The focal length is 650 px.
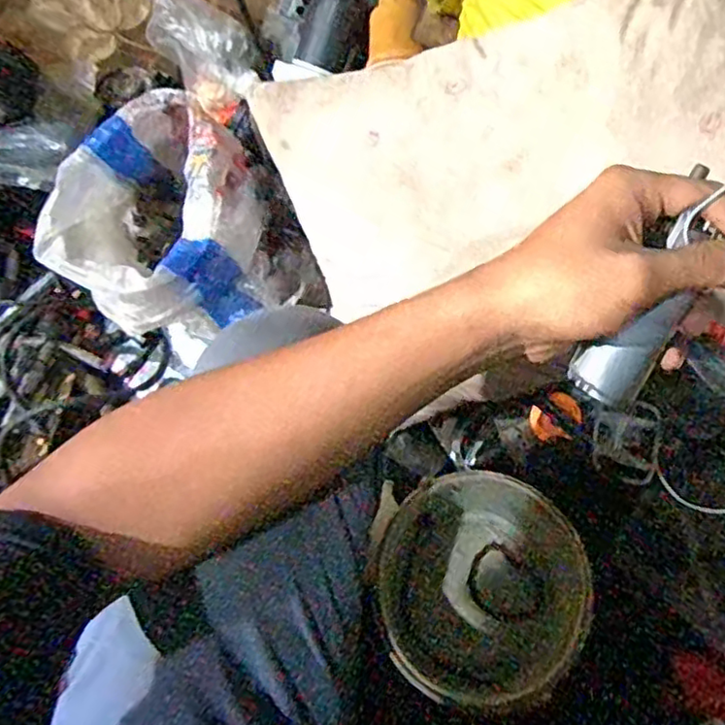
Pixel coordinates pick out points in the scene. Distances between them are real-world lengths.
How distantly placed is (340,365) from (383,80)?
40.9cm

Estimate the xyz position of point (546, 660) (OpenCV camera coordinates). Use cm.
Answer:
(18.8, 29.6, 65.8)

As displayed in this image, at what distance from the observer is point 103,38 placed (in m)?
0.91

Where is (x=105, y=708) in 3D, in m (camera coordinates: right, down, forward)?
(-0.141, 0.192, 0.404)

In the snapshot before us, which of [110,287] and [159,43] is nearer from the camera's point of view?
[110,287]

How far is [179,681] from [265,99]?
514 mm

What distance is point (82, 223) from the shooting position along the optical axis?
2.329ft

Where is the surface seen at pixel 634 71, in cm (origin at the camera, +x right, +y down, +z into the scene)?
(23.7, -25.3, 51.7)

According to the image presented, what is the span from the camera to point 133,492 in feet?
1.07

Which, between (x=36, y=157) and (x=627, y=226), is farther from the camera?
(x=36, y=157)

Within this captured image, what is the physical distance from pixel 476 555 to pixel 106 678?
1.337 feet

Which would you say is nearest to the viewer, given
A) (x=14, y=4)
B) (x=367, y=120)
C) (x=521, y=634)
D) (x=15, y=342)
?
(x=367, y=120)

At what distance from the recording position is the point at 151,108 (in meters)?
0.73

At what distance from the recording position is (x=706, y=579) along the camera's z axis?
0.63m

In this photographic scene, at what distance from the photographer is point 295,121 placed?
0.65 meters

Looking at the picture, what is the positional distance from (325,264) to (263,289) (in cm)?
12.9

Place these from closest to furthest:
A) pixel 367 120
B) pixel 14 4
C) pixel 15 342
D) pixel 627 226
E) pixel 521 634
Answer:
1. pixel 627 226
2. pixel 367 120
3. pixel 521 634
4. pixel 15 342
5. pixel 14 4

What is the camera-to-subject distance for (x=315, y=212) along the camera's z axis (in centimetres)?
65.7

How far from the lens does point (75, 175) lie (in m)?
0.69

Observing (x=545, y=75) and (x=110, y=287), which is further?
(x=110, y=287)

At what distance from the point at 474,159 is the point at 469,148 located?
1.3 cm

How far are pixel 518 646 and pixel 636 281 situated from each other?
517mm

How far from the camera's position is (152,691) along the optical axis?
0.40m
